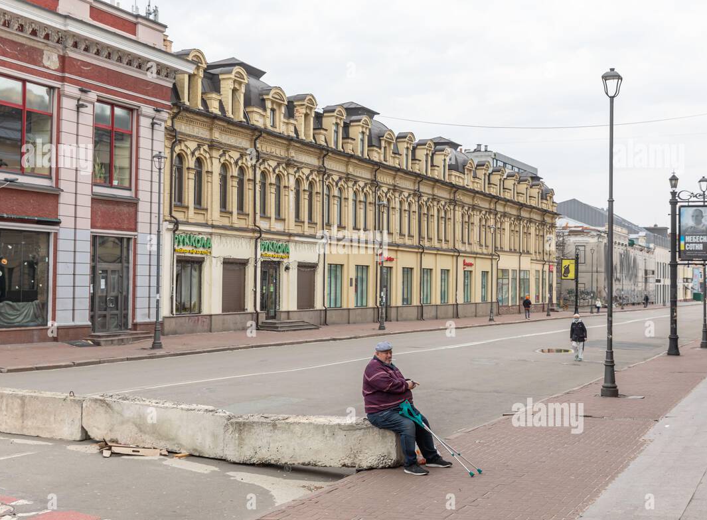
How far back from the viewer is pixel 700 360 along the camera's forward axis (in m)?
25.5

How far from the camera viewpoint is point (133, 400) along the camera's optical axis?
35.6 feet

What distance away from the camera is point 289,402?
48.9 feet

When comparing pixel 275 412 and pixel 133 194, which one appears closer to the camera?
pixel 275 412

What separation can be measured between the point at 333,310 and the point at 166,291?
13534 mm

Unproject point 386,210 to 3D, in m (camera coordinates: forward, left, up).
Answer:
(49.95, -2.09, 3.20)

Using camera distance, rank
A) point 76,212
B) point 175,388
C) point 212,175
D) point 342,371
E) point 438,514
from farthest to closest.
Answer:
point 212,175 > point 76,212 > point 342,371 > point 175,388 > point 438,514

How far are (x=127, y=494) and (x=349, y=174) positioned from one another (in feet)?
126

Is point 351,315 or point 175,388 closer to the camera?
point 175,388

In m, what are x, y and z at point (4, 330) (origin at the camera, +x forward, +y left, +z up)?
(24.81, 11.21, -2.26)

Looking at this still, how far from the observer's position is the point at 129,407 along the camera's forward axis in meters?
10.6

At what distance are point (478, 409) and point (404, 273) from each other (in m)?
37.3

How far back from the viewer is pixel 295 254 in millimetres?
40849

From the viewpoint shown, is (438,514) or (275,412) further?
(275,412)

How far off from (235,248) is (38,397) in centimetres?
2534

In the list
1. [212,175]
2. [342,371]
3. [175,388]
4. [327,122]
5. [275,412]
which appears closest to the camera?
[275,412]

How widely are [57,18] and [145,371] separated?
13.4 metres

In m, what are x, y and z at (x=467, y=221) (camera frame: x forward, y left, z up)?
(61.12, -8.94, 3.03)

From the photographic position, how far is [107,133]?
28.9m

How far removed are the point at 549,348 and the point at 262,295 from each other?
14.7 meters

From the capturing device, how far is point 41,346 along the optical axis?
25.5 meters

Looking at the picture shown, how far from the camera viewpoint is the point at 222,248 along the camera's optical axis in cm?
3572

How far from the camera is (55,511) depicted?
24.9 feet
